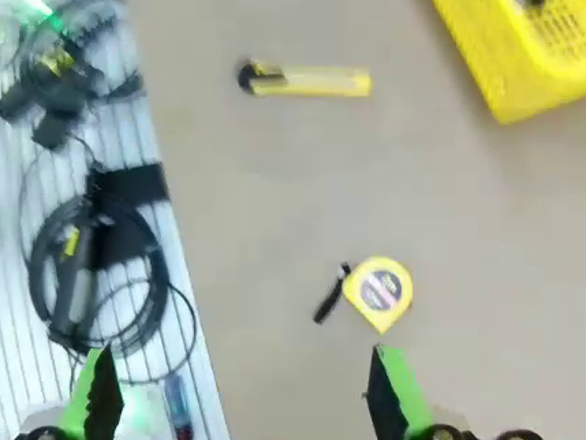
| distance camera to the basket at pixel (x=537, y=4) (inches) | 19.8 |
| the spot at pixel (x=530, y=160) or the spot at pixel (x=111, y=346) farther away | spot at pixel (x=111, y=346) |
| Euclidean distance the basket at pixel (x=537, y=4) to the spot at pixel (x=353, y=248) (inches) | 14.4 |
| the spot at pixel (x=107, y=410) to the spot at pixel (x=414, y=11) dist (inches) | 21.1 |
| which farther the spot at pixel (x=107, y=410) or the spot at pixel (x=414, y=11) | spot at pixel (x=414, y=11) |
| the spot at pixel (x=353, y=248) z-depth (inches) | 19.3 |
